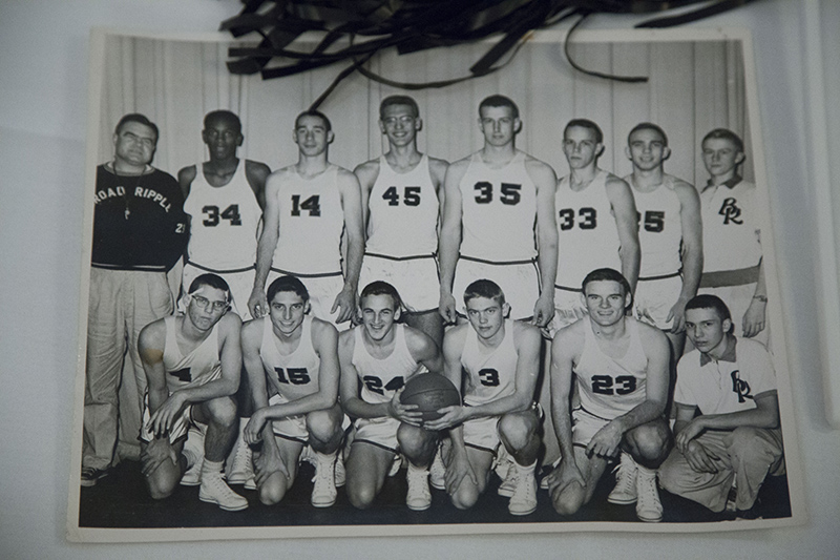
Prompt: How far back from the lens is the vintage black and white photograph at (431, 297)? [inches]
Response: 12.7 in

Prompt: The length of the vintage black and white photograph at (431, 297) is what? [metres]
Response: 0.243 m

